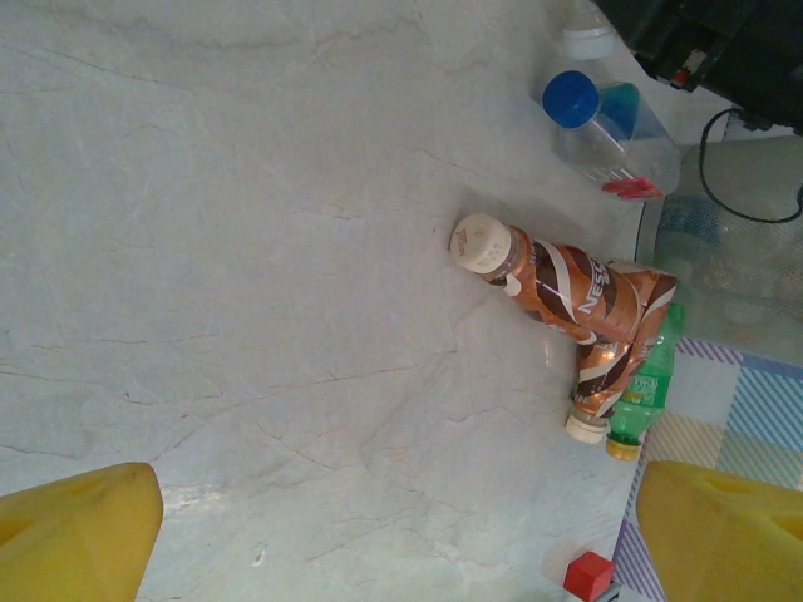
> To slide the blue-capped bottle @ <611, 138> toward the centre of the photo, which side of it should I push, left or right?
Options: right | left
right
> Starting at the white cap @ <481, 237> in the picture, which horizontal direction leads toward the blue-capped bottle @ <611, 138>, right or left?
Options: left | right
right
> Which would take fewer copies to span the length of a table: the white cap @ <481, 237> or the blue-capped bottle @ <611, 138>?
Options: the white cap | the blue-capped bottle
the blue-capped bottle
> Which of the blue cap @ <570, 100> or the blue-capped bottle @ <611, 138> would need the larger backdrop to be photographed in full?
Options: the blue cap | the blue-capped bottle
the blue-capped bottle
> To crop the white cap @ <481, 237> out of the photo while keeping the blue-capped bottle @ <611, 138>, which edge should you trim from: bottom or top?
Options: bottom | top
bottom
> If the blue cap @ <570, 100> were knocked straight sideways toward the farther of the photo's left and right edges, which edge would it head for, left or right?
Options: left | right
left
